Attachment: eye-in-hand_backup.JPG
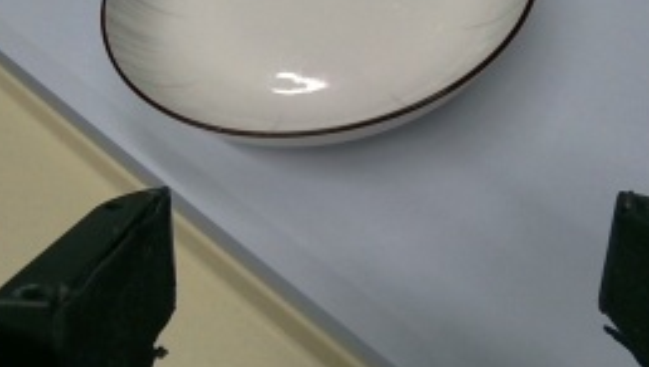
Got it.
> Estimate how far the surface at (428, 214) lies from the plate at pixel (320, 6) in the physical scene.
around 117 millimetres
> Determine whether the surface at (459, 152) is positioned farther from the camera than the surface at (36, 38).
no
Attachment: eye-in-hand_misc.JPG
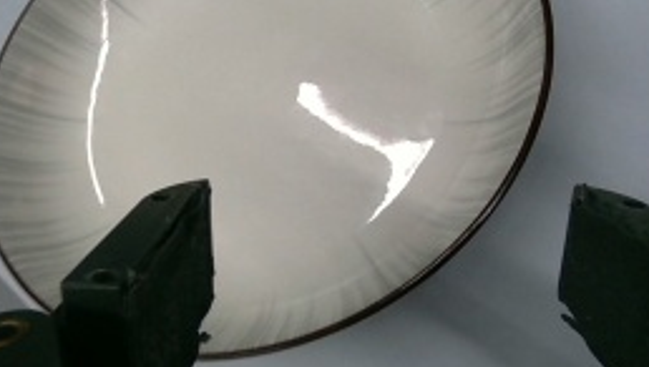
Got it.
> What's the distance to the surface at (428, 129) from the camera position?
around 172 millimetres
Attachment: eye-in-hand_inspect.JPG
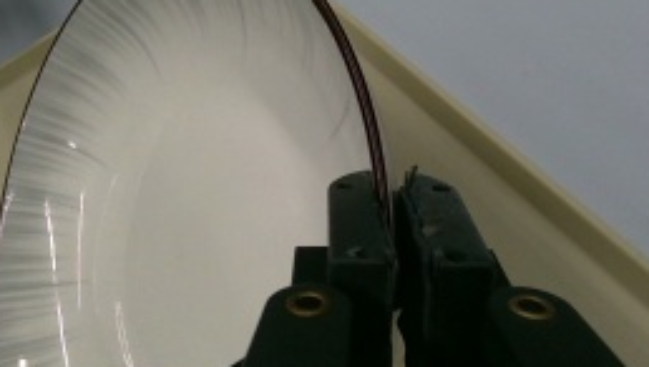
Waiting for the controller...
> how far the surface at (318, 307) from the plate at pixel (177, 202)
around 115 millimetres
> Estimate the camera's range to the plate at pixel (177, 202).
around 176 millimetres
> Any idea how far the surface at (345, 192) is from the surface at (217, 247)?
around 80 millimetres
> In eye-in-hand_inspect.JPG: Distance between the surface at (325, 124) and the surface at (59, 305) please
around 118 millimetres
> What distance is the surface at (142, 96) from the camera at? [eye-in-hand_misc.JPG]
around 211 millimetres
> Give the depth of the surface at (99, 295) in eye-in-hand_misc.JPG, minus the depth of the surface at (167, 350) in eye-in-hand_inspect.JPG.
-106 millimetres
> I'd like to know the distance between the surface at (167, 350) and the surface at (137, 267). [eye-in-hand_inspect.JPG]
around 29 millimetres
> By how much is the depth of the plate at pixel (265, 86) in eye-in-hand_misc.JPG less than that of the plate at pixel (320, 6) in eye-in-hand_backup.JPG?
57 millimetres
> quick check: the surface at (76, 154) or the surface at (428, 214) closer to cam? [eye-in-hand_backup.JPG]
the surface at (428, 214)
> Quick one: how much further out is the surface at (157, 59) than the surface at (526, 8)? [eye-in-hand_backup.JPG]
around 41 millimetres
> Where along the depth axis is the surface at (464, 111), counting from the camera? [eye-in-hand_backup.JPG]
around 219 millimetres
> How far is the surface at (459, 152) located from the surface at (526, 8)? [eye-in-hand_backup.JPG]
around 58 millimetres
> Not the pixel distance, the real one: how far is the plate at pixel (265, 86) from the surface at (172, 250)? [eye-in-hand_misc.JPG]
around 126 millimetres
